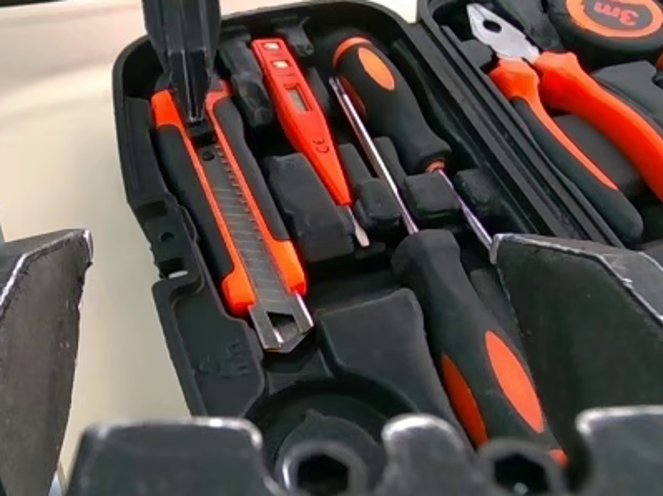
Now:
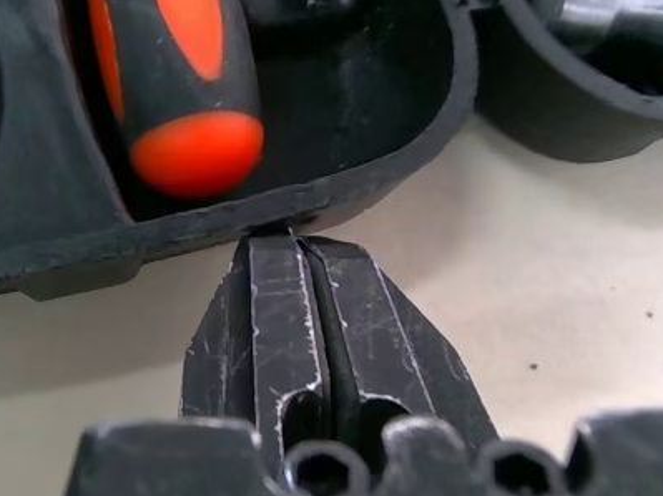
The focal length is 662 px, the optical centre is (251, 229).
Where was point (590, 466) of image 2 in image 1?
on the gripper
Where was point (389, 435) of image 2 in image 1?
on the gripper
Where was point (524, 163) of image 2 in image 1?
out of view
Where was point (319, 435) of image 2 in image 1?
on the gripper
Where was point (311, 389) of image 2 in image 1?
out of view
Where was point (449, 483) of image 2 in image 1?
on the gripper
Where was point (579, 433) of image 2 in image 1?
on the gripper
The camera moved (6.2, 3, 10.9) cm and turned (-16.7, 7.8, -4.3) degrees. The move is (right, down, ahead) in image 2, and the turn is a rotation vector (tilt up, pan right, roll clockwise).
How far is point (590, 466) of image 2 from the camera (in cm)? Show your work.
Match in image 1: it moves with the camera, so can't triangulate
Estimated depth: about 4.9 cm
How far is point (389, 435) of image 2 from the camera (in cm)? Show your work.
Match in image 1: it moves with the camera, so can't triangulate
Estimated depth: about 5.3 cm
